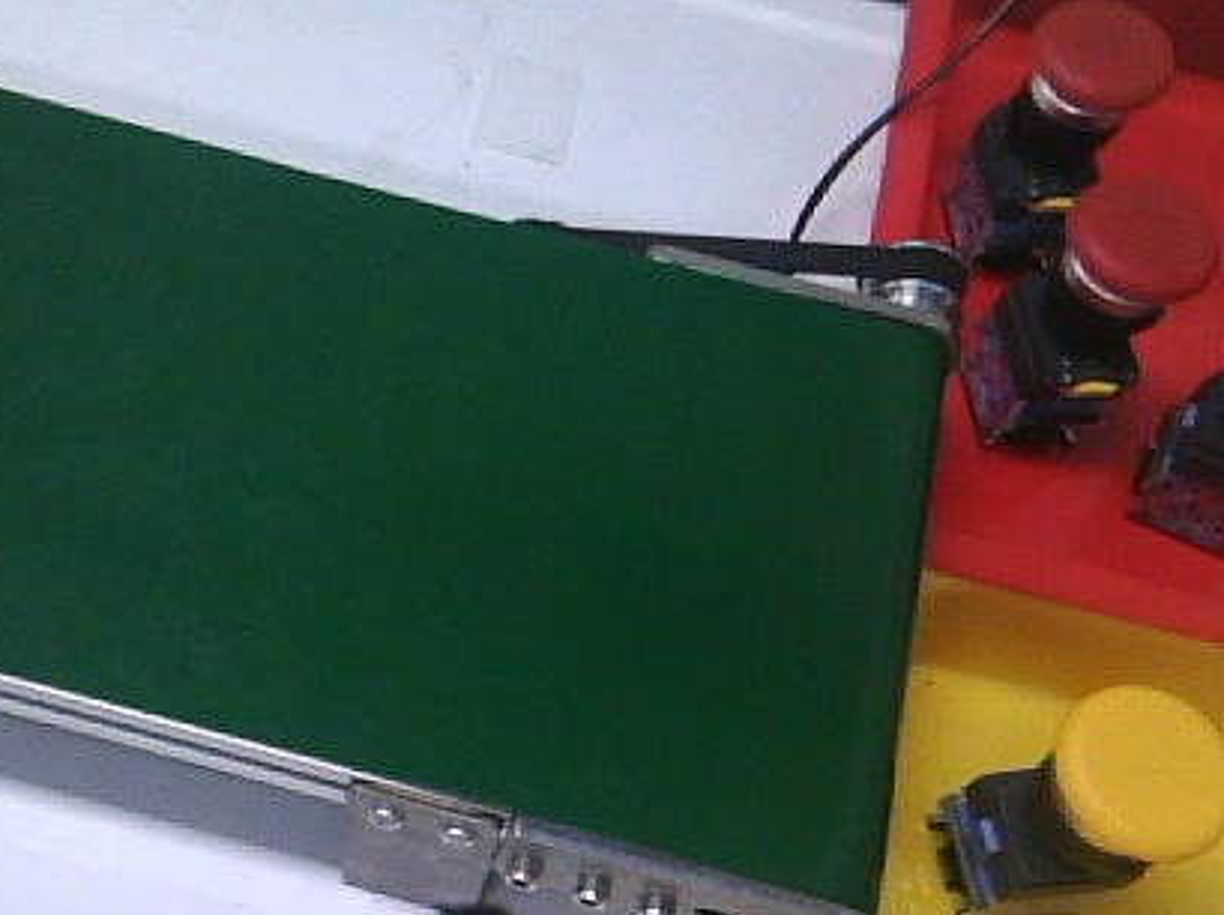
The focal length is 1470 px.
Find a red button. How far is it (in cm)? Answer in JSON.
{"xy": [1102, 52], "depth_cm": 39.5}
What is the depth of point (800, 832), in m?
0.303
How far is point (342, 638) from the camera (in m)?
0.313
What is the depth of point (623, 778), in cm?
30.5
